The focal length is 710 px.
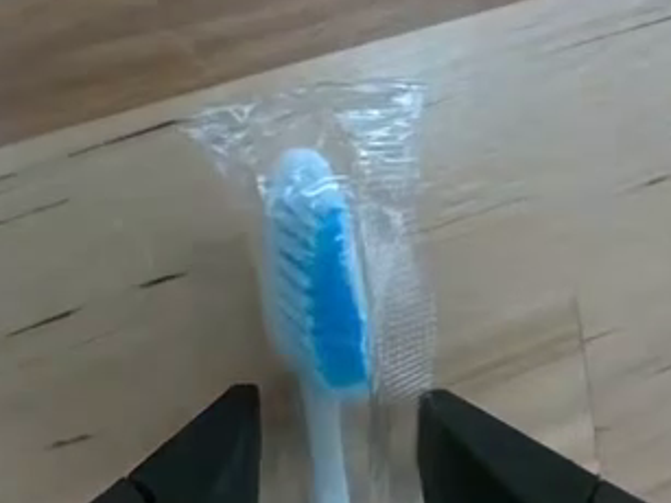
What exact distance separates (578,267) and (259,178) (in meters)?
0.052

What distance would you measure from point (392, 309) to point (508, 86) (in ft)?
0.113

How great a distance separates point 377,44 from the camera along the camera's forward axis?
0.310 feet

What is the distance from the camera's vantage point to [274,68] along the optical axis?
9.1cm

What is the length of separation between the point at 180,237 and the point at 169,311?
1.0 centimetres

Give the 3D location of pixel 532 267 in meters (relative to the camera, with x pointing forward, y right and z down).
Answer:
(0.108, 0.029, 0.003)

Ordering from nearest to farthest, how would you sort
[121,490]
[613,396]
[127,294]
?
[121,490] < [127,294] < [613,396]

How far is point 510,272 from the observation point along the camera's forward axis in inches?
4.24

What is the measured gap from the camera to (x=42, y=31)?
0.082 metres

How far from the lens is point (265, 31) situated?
0.090 meters

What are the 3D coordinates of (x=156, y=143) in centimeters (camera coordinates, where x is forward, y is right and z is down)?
(8.8, -2.3, -1.4)

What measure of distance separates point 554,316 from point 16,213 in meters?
0.079

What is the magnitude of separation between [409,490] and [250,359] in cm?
3.4

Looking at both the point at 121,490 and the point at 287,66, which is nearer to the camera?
the point at 121,490

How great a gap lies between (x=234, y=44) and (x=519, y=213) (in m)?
0.047

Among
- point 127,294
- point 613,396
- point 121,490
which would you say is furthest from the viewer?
point 613,396

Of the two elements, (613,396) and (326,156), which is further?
(613,396)

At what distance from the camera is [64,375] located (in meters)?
0.090

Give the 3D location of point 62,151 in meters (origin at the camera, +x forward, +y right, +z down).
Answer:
(0.085, -0.034, -0.012)

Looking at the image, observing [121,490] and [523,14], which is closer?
[121,490]

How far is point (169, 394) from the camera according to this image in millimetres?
95

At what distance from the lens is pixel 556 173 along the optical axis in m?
0.107

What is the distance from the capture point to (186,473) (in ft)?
0.235
